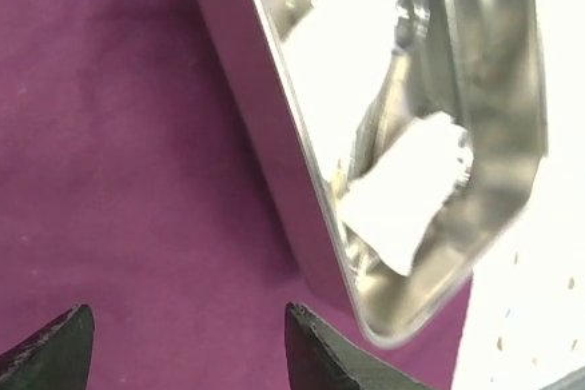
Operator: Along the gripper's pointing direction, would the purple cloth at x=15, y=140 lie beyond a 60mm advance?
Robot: yes
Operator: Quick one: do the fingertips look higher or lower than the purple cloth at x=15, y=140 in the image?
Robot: lower
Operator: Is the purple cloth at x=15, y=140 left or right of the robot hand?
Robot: left
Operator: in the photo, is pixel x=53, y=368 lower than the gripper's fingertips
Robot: yes
